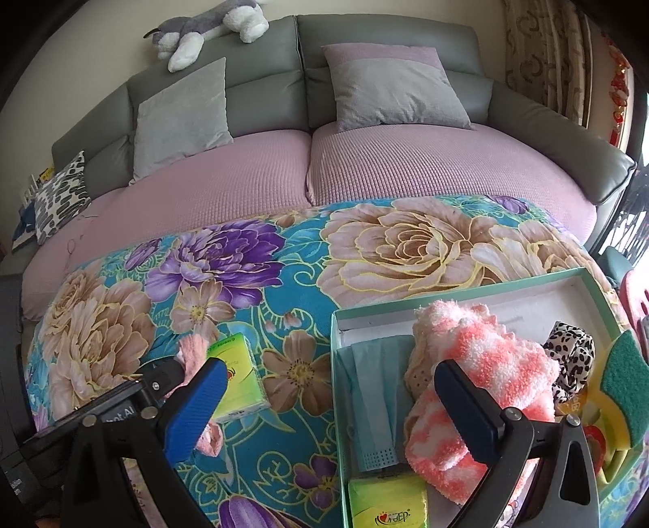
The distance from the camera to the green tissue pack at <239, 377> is 168 mm.
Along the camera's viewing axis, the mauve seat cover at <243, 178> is 438 mm out.
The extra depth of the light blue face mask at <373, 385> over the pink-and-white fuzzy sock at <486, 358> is 49 mm.
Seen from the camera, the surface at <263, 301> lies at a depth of 239 mm.
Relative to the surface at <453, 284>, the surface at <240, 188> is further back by 184 mm.
